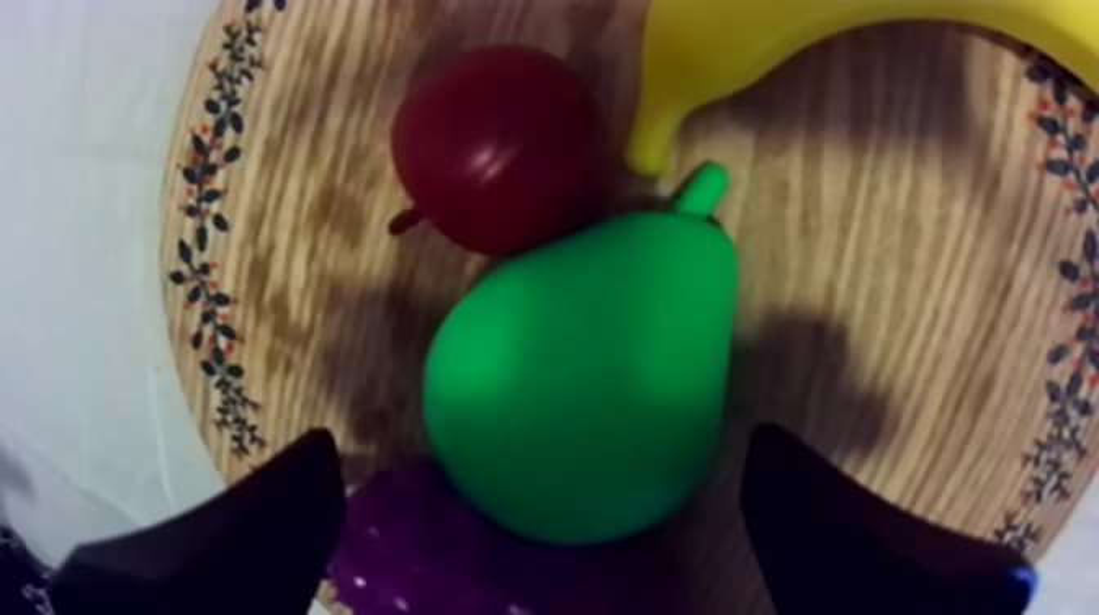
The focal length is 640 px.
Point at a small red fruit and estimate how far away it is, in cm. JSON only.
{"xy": [489, 144], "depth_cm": 12.5}
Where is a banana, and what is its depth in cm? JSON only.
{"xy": [787, 51], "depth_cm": 12.9}
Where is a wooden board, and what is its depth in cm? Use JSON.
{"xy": [916, 295], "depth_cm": 15.0}
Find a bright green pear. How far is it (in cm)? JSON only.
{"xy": [581, 385], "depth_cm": 12.4}
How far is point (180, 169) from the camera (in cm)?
18.3
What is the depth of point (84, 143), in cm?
20.7
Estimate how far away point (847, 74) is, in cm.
14.5
